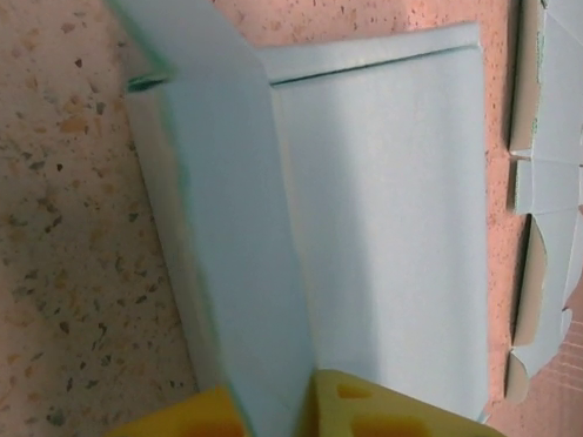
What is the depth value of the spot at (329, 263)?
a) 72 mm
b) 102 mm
b)

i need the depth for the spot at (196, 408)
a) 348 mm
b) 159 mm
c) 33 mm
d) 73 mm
d)

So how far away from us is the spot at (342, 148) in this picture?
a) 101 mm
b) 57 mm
a)

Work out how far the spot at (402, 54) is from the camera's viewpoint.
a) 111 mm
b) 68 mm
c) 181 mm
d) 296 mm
a)

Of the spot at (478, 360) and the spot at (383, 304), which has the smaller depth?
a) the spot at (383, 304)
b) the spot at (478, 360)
a)

